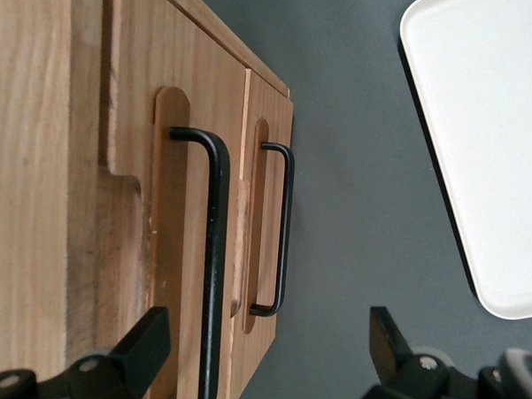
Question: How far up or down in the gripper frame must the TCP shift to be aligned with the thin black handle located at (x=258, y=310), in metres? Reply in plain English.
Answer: The TCP, moving up or down in gripper coordinates to center on the thin black handle located at (x=258, y=310), needs to go 0.082 m down.

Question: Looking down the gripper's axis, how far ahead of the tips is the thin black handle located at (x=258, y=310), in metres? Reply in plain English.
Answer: Along the tool axis, the thin black handle located at (x=258, y=310) sits beyond the tool tip by 0.172 m.

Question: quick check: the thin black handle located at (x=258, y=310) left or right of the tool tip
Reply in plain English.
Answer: In this image, the thin black handle located at (x=258, y=310) sits on the gripper's left.

